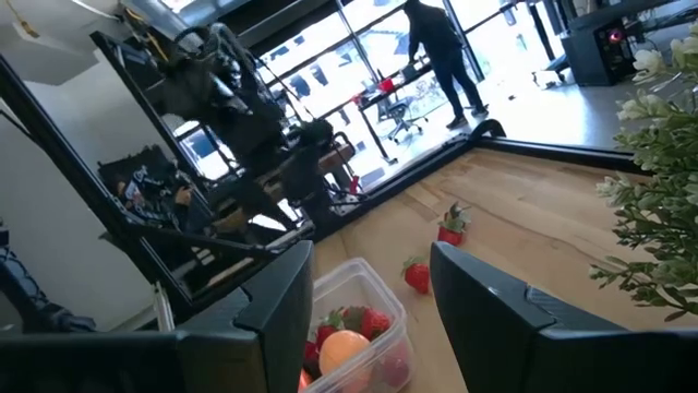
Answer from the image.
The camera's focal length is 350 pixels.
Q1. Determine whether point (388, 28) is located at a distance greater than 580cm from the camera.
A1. Nope

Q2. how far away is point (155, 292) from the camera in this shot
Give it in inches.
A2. 28.6in

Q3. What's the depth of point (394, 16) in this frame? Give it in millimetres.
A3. 3801mm

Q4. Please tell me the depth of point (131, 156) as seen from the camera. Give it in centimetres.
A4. 333.2cm

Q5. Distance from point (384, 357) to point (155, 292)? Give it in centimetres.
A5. 60.0cm

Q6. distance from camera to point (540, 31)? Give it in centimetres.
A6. 352.2cm

